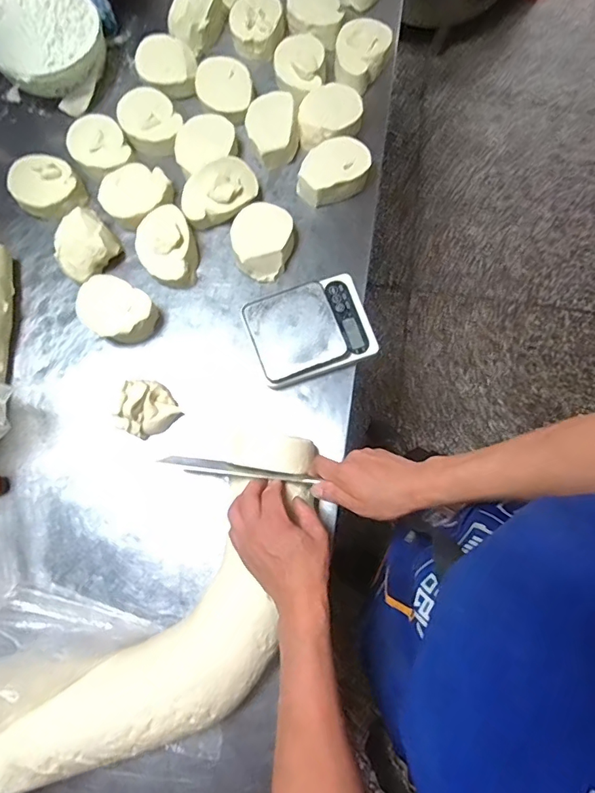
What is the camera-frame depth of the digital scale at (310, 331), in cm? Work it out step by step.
Edges: (253, 348), (365, 310)
Real size across the line of sight ≈ 17.2 cm
Size in pixels = sqrt((365 - 253)^2 + (348 - 310)^2) = 118 px
Focal length ≈ 470 px
Depth = focal length * real size / size in pixels = 470 * 17.2 / 118 = 68.5 cm
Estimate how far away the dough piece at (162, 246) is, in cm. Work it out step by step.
Edges: (168, 204), (168, 287)
Real size across the line of sight ≈ 12.6 cm
Size in pixels = 287 - 204 = 83 px
Depth = focal length * real size / size in pixels = 470 * 12.6 / 83 = 71.3 cm
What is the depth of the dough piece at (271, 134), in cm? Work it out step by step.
Edges: (271, 91), (271, 169)
Real size across the line of sight ≈ 12.6 cm
Size in pixels = 169 - 91 = 78 px
Depth = focal length * real size / size in pixels = 470 * 12.6 / 78 = 75.9 cm
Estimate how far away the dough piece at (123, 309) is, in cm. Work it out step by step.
Edges: (79, 288), (154, 332)
Real size across the line of sight ≈ 12.7 cm
Size in pixels = sqrt((154 - 79)^2 + (332 - 288)^2) = 87 px
Depth = focal length * real size / size in pixels = 470 * 12.7 / 87 = 68.6 cm
